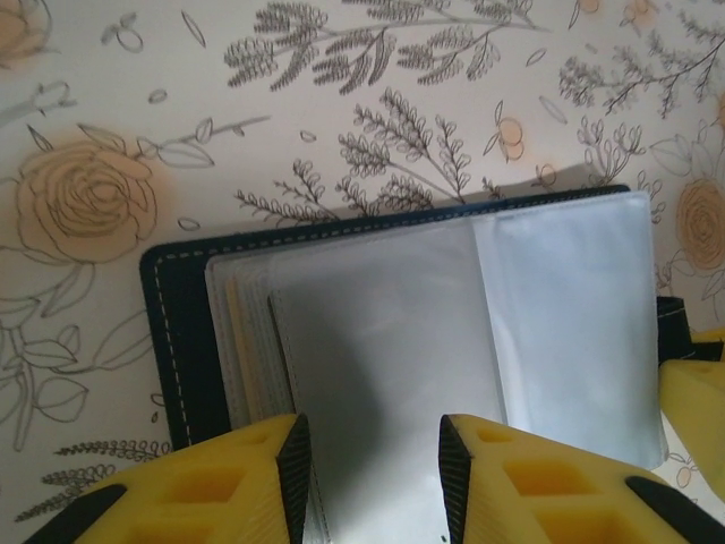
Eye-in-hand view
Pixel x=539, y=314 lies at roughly 12.9 centimeters from the camera.
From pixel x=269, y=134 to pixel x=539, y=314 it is 9.1 centimeters.
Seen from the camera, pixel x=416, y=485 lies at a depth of 11.2 centimeters.
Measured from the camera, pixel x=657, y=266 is 17.1 centimeters away.
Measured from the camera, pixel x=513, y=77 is 14.4 centimeters away.
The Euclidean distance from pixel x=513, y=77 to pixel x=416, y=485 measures 12.8 centimeters.
